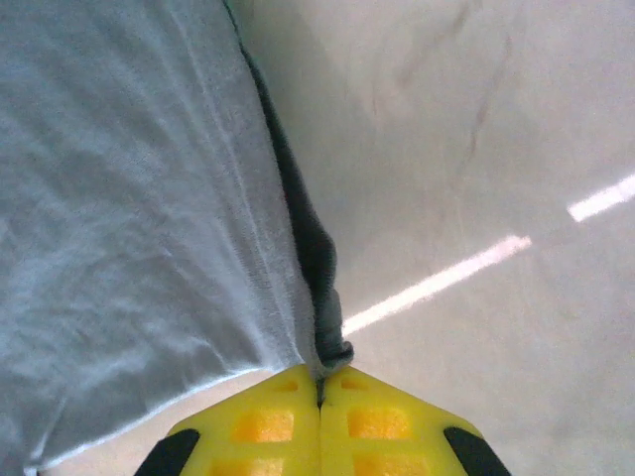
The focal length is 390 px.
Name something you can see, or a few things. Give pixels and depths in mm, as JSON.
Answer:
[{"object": "hem", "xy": [313, 258], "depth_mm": 143}]

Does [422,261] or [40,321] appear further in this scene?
[40,321]

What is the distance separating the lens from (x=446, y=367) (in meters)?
0.14

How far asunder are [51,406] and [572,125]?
29.4 centimetres

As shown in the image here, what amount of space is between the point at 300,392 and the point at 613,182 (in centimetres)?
9.9

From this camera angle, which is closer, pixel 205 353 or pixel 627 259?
pixel 627 259

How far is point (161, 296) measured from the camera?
0.17m

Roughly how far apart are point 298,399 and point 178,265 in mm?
106

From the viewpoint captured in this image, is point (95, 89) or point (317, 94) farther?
point (95, 89)

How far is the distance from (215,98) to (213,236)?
0.168 feet

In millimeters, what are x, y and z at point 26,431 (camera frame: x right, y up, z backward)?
(-187, -126, -252)

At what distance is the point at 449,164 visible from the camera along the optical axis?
0.379ft

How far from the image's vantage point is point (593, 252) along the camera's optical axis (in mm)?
113

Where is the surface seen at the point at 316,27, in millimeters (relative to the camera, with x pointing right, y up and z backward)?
(1, 61, -112)

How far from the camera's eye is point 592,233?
11.1cm

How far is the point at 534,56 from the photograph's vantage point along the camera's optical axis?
0.10 m

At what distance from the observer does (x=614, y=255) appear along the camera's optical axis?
0.365 ft

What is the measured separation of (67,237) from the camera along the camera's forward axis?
174 mm
